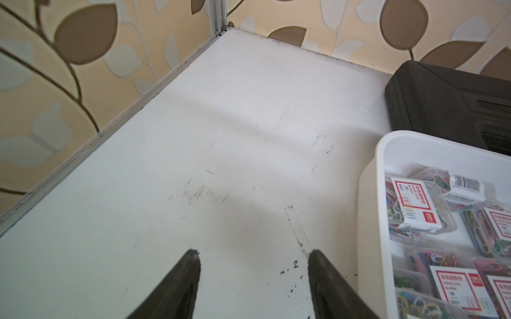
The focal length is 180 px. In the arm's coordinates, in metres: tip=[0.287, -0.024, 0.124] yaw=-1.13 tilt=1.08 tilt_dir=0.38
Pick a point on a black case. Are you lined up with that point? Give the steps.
Black case: pixel (446, 103)
Where the gripper would land if it went straight down: (243, 276)
Error right in the image ≈ 0.286 m
Error up in the image ≈ 0.198 m
Image right, in the arm's axes = (cos(yaw), sin(yaw)) = (cos(-1.13), sin(-1.13)) = (0.427, -0.904)
Image up, in the arm's axes = (-sin(yaw), cos(yaw)) = (0.904, 0.427)
Move = error right * image right + error up * image up = 0.286 * (0.427, -0.904) + 0.198 * (0.904, 0.427) = (0.301, -0.174) m
New position = tip + move = (0.287, -0.024) + (0.301, -0.174) = (0.588, -0.198) m
Distance to move = sqrt(0.301^2 + (-0.174)^2) = 0.348 m
Lined up (within 0.02 m)? 0.348 >= 0.02, so no
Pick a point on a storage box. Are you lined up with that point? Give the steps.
Storage box: pixel (408, 151)
Where the gripper would land if it went straight down: (243, 276)
Error right in the image ≈ 0.199 m
Error up in the image ≈ 0.122 m
Image right, in the arm's axes = (cos(yaw), sin(yaw)) = (cos(-1.13), sin(-1.13)) = (0.427, -0.904)
Image up, in the arm's axes = (-sin(yaw), cos(yaw)) = (0.904, 0.427)
Move = error right * image right + error up * image up = 0.199 * (0.427, -0.904) + 0.122 * (0.904, 0.427) = (0.195, -0.128) m
New position = tip + move = (0.287, -0.024) + (0.195, -0.128) = (0.482, -0.152) m
Distance to move = sqrt(0.195^2 + (-0.128)^2) = 0.233 m
Lined up (within 0.02 m)? 0.233 >= 0.02, so no
